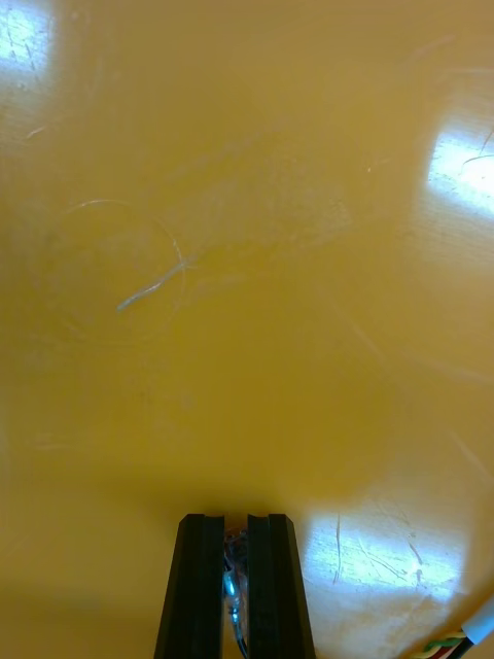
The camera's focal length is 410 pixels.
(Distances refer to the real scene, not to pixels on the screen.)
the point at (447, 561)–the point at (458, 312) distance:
2.6 inches.
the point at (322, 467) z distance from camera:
3.9 inches.
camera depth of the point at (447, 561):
4.1 inches.
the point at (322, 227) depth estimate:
3.4 inches.
